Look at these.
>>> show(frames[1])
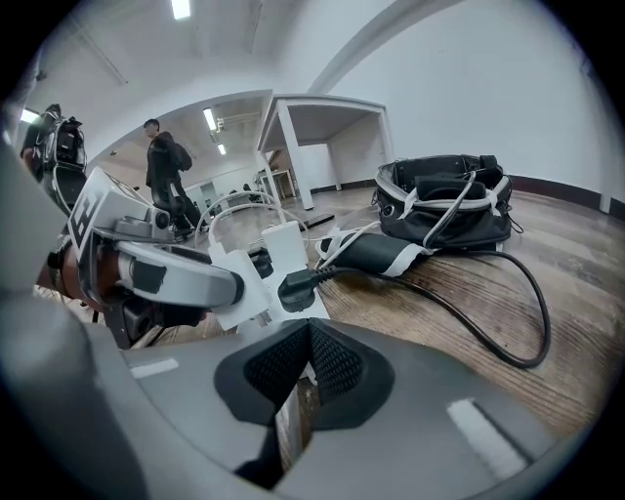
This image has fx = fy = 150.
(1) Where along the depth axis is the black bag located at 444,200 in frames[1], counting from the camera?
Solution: 0.146 m
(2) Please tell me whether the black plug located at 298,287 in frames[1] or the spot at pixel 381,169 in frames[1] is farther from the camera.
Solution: the spot at pixel 381,169 in frames[1]
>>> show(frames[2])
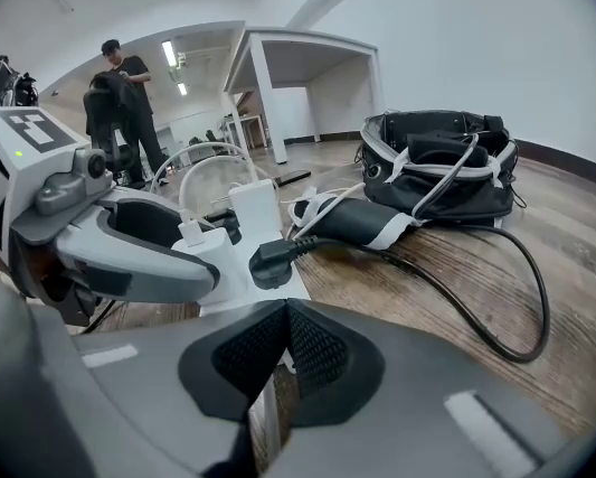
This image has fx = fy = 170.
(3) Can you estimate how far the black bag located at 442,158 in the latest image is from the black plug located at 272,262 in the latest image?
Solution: 0.241 m
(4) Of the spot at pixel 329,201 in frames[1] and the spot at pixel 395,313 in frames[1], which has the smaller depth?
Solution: the spot at pixel 395,313 in frames[1]
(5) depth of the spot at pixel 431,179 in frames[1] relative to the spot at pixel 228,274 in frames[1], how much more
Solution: 0.091 m
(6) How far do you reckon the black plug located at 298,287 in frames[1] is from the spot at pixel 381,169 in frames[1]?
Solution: 0.479 m
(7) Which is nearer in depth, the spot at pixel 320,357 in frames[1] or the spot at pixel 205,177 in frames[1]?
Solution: the spot at pixel 320,357 in frames[1]
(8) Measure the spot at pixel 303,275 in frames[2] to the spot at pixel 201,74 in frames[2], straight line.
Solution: 6.769 m
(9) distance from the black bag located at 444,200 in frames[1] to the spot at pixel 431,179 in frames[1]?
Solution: 0.060 m
